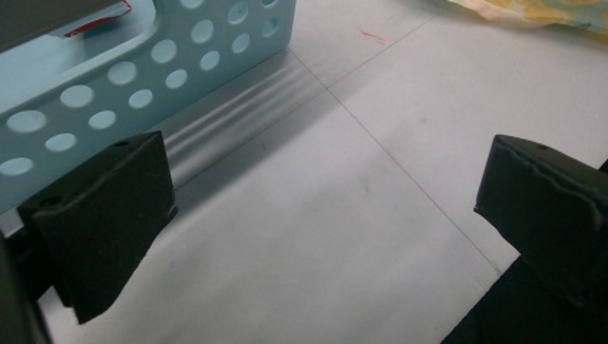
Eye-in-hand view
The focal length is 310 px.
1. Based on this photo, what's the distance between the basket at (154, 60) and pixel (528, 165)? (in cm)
Close to 11.0 centimeters.
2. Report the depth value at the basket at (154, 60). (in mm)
Looks like 102 millimeters.
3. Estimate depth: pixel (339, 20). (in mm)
Its depth is about 161 millimeters.
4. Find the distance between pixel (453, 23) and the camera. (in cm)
16.6 centimeters from the camera.
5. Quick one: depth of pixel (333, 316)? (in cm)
11.1 centimeters.
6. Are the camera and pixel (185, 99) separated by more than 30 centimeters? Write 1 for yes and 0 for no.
0
